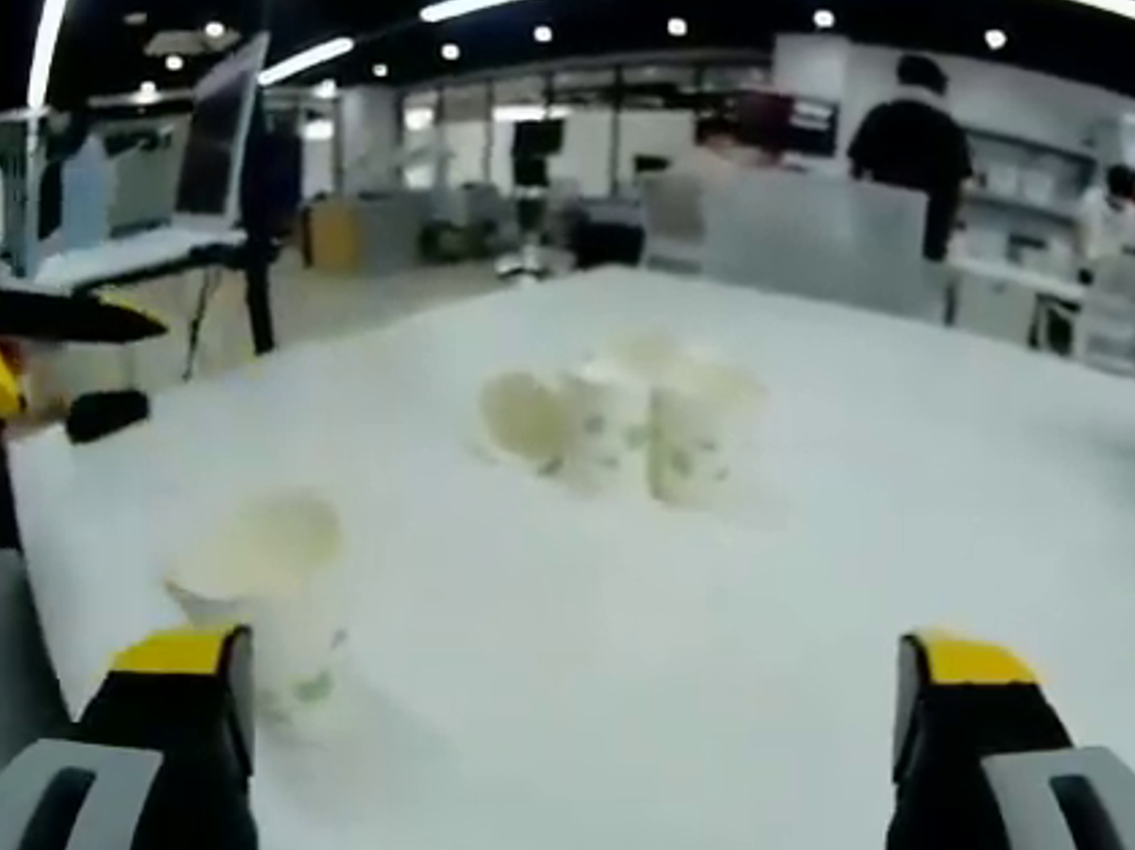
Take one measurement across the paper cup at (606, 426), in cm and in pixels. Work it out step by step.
Actual span ≈ 5.2 cm
Edges: (568, 426), (650, 426)
Apparent span = 650 − 568 = 82 px
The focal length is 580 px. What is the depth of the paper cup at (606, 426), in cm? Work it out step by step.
Depth = focal length × actual span / apparent span = 580 × 5.2 / 82 = 36.8 cm
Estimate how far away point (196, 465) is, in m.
0.385
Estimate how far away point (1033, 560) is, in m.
0.286
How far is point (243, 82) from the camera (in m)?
0.532
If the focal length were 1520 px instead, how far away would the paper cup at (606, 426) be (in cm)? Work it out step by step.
Depth = focal length × actual span / apparent span = 1520 × 5.2 / 82 = 96.4 cm
